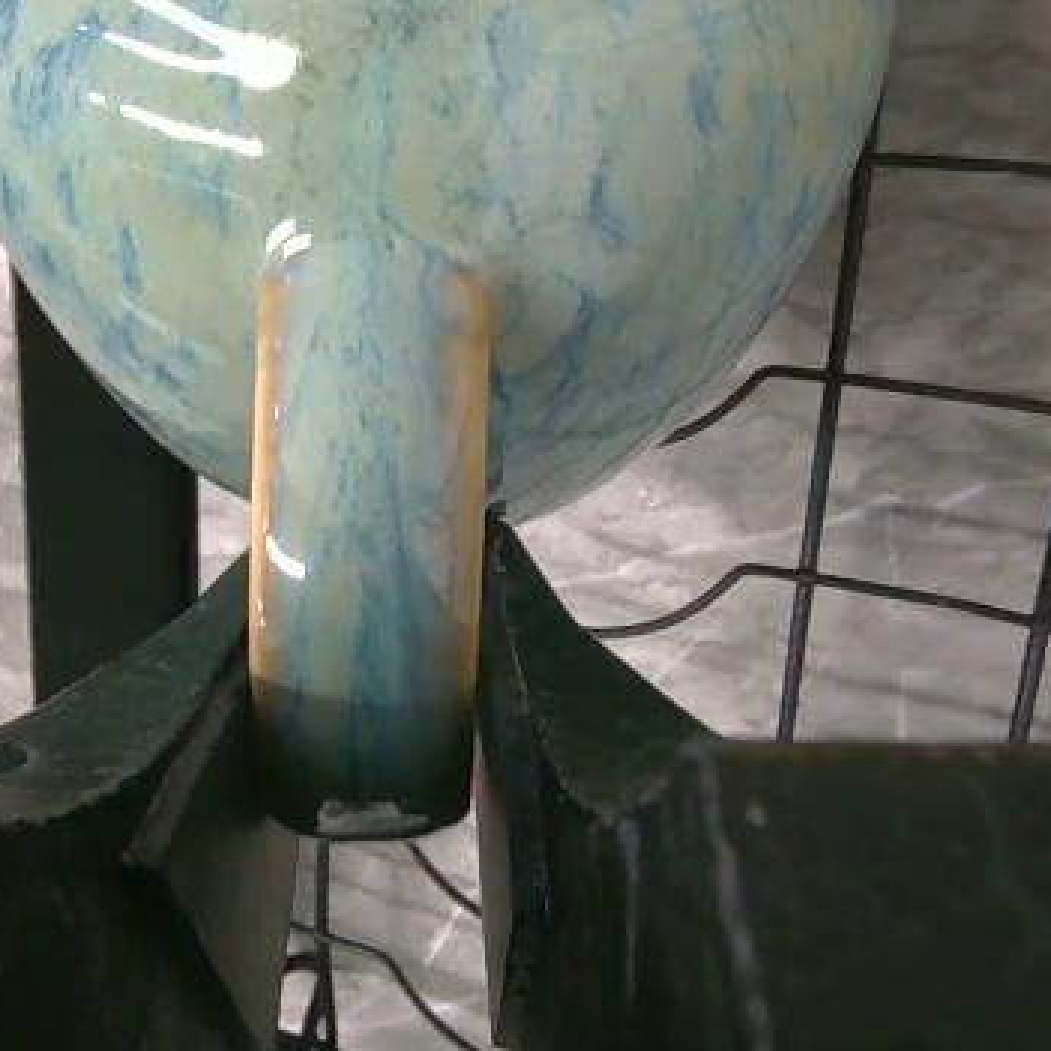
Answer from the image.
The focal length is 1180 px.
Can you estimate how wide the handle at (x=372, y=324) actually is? Around 1.9 centimetres
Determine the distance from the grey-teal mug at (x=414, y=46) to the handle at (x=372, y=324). Around 2.3 centimetres
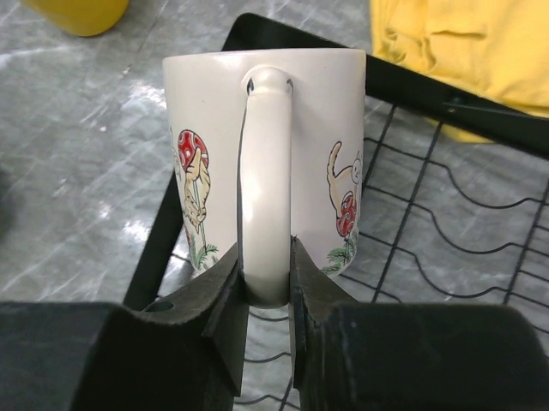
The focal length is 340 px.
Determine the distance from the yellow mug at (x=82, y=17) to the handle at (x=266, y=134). Around 26.5 centimetres
